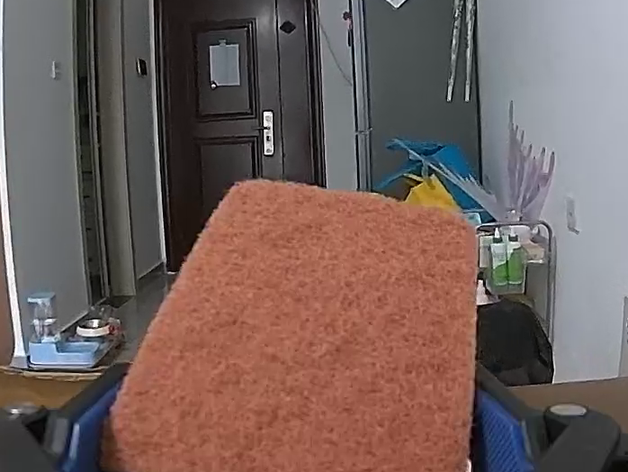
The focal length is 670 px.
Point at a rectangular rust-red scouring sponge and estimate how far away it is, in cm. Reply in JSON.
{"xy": [297, 395], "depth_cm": 11.5}
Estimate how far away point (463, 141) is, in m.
2.911
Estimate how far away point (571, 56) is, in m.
1.648
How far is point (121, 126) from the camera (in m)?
3.893
